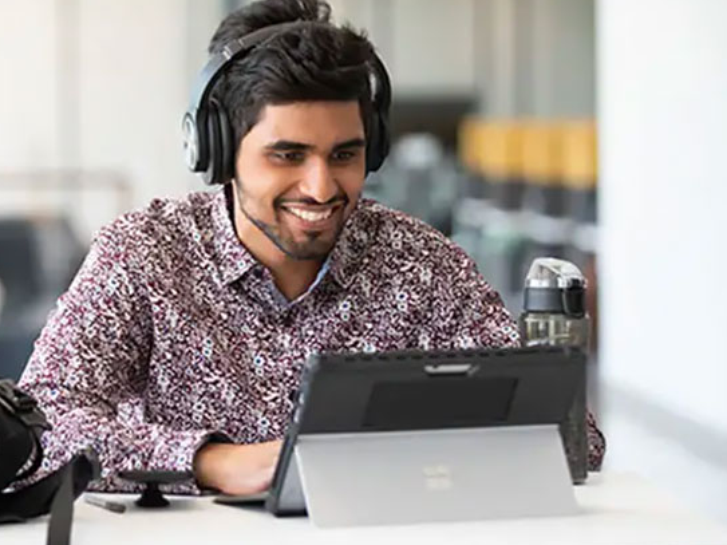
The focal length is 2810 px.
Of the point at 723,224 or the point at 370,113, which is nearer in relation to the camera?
the point at 370,113

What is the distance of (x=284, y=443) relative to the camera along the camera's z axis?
2675mm

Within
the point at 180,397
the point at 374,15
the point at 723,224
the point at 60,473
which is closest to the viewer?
the point at 60,473

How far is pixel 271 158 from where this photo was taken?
317cm

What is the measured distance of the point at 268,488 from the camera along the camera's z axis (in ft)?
9.02

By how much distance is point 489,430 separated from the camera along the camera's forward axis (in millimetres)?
2698

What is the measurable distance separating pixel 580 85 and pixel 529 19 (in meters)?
0.63

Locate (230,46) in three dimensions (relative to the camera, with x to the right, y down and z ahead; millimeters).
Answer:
(-152, -260, 3230)

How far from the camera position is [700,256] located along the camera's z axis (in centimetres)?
678

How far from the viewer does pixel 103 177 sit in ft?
56.4

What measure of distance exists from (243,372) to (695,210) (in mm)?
3654

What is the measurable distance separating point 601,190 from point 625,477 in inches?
179

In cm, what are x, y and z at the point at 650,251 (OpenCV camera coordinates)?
(71, -5, 698)

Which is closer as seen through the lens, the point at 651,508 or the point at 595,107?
the point at 651,508

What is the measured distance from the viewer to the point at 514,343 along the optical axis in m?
3.30

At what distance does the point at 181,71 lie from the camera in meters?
17.2

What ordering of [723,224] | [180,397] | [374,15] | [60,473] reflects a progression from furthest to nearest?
[374,15] → [723,224] → [180,397] → [60,473]

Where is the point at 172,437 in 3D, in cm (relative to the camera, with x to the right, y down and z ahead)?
(-20, 17, 298)

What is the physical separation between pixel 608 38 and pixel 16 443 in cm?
472

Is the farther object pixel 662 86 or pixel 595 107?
pixel 595 107

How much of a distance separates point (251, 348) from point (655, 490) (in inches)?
23.3

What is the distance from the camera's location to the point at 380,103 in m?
3.35

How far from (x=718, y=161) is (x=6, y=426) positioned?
422cm
